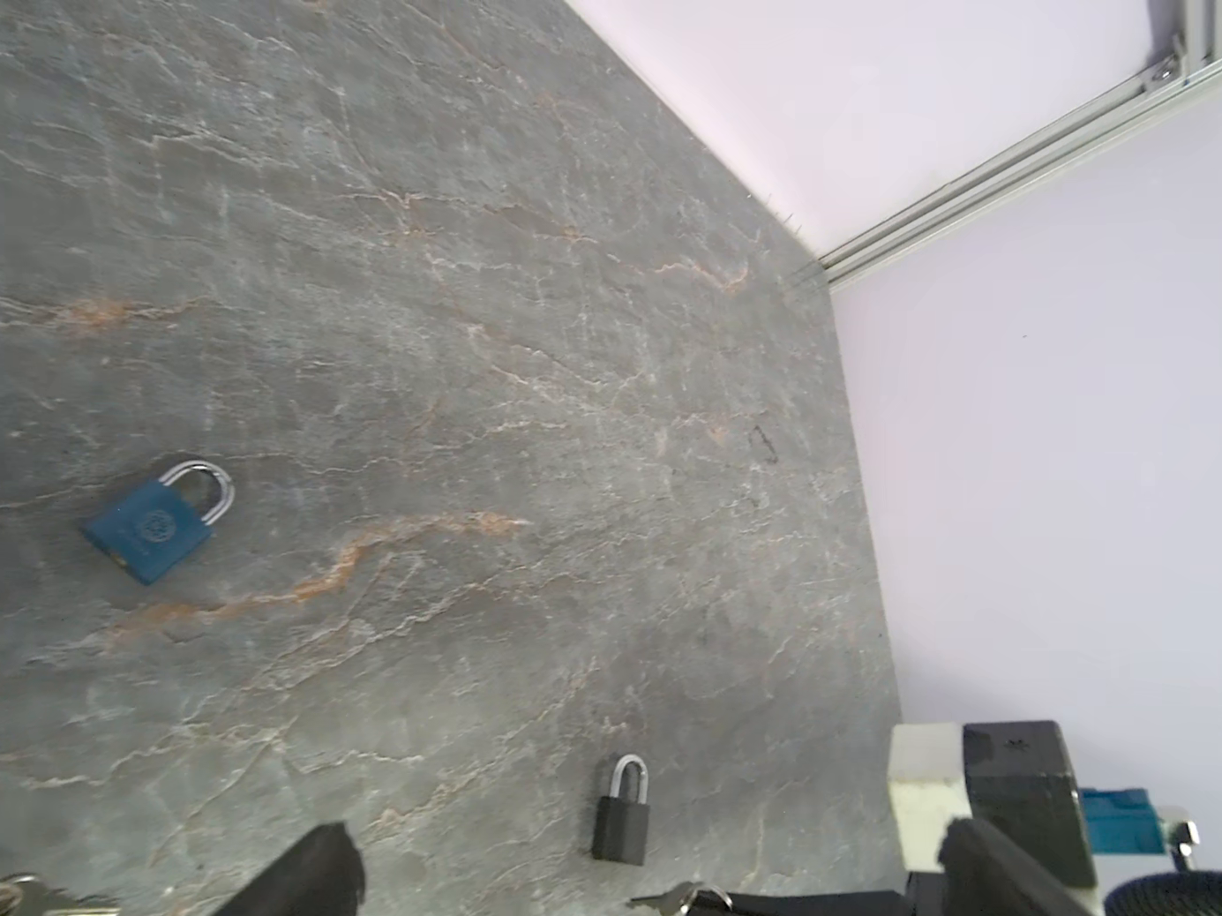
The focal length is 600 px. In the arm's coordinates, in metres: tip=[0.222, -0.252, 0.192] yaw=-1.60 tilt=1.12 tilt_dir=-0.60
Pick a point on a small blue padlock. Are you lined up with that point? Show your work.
Small blue padlock: at (152, 527)
Spot straight below the gripper: (238, 825)
Gap right in the picture ≈ -0.047 m
Gap up in the picture ≈ 0.085 m
Picture right, in the arm's axes = (cos(yaw), sin(yaw)) = (cos(-1.60), sin(-1.60)) = (-0.029, -1.000)
Picture up, in the arm's axes = (-sin(yaw), cos(yaw)) = (1.000, -0.029)
Move = gap right · picture right + gap up · picture up = -0.047 · (-0.029, -1.000) + 0.085 · (1.000, -0.029) = (0.086, 0.045) m
Goal = tip + move = (0.222, -0.252) + (0.086, 0.045) = (0.308, -0.207) m
Distance to move = √(0.086² + 0.045²) = 0.097 m
Lined up (within 0.02 m)? 0.097 ≥ 0.02, so no
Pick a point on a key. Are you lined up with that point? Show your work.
Key: at (669, 902)
Spot straight below the gripper: (238, 825)
Gap right in the picture ≈ 0.123 m
Gap up in the picture ≈ -0.027 m
Picture right, in the arm's axes = (cos(yaw), sin(yaw)) = (cos(-1.60), sin(-1.60)) = (-0.029, -1.000)
Picture up, in the arm's axes = (-sin(yaw), cos(yaw)) = (1.000, -0.029)
Move = gap right · picture right + gap up · picture up = 0.123 · (-0.029, -1.000) + (-0.027) · (1.000, -0.029) = (-0.031, -0.122) m
Goal = tip + move = (0.222, -0.252) + (-0.031, -0.122) = (0.191, -0.374) m
Distance to move = √((-0.031)² + (-0.122)²) = 0.126 m
Lined up (within 0.02 m)? 0.126 ≥ 0.02, so no
